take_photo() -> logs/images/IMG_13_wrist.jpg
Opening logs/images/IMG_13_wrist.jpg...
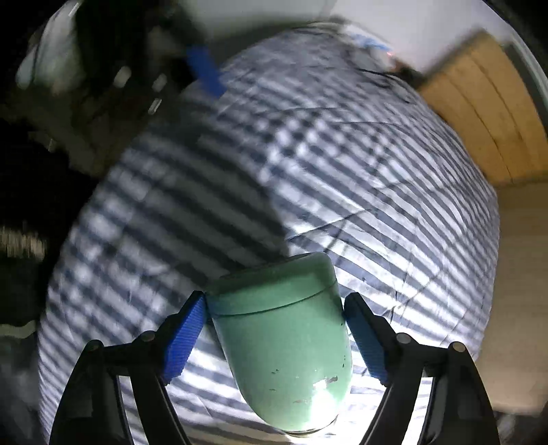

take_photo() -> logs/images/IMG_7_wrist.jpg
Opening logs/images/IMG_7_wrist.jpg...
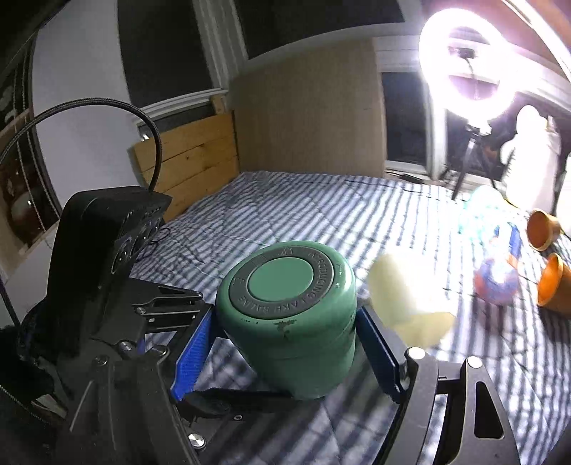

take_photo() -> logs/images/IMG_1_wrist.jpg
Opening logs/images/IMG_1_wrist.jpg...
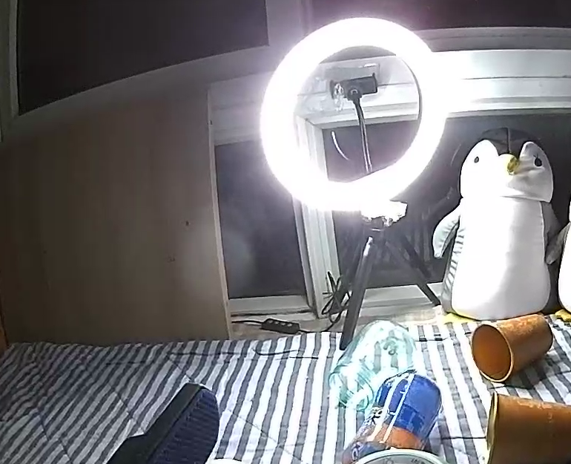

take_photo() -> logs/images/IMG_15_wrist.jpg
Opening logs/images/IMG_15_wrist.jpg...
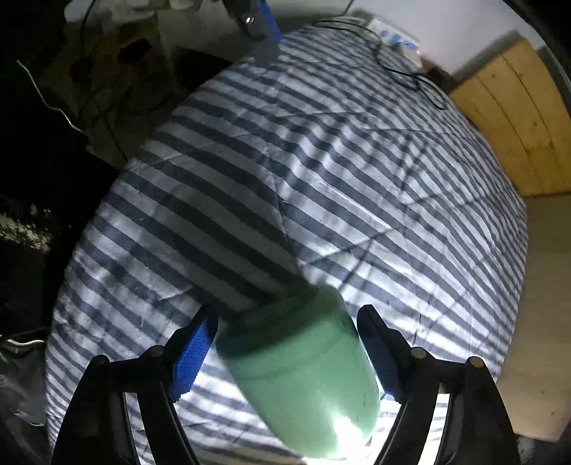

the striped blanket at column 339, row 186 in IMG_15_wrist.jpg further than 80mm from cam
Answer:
yep
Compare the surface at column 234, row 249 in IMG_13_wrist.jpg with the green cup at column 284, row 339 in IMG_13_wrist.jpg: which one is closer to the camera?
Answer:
the green cup at column 284, row 339 in IMG_13_wrist.jpg
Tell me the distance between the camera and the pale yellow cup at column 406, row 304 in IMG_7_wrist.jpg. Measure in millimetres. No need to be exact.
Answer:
153mm
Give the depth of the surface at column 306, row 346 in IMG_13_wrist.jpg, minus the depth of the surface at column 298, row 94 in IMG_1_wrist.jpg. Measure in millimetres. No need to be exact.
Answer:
-452mm
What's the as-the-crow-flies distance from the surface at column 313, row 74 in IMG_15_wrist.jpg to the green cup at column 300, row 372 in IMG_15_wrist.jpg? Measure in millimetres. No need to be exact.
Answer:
253mm
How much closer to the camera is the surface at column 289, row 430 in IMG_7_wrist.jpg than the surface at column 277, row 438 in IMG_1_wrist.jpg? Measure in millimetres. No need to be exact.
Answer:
319mm
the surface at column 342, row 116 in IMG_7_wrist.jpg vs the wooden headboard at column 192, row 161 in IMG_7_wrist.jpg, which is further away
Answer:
the wooden headboard at column 192, row 161 in IMG_7_wrist.jpg
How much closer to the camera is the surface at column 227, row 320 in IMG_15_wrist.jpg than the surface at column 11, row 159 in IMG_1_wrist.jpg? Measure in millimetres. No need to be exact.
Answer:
690mm
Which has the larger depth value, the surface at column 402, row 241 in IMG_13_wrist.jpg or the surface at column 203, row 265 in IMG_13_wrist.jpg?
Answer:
the surface at column 402, row 241 in IMG_13_wrist.jpg
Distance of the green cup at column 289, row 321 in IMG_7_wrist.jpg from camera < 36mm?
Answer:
nope
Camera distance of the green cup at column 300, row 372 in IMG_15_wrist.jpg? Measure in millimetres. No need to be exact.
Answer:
87mm
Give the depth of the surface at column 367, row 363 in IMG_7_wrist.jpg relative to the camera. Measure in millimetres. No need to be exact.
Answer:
181mm
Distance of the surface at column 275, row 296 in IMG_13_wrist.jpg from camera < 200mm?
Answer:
yep
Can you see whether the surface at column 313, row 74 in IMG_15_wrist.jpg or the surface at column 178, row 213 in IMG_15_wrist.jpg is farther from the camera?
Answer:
the surface at column 313, row 74 in IMG_15_wrist.jpg
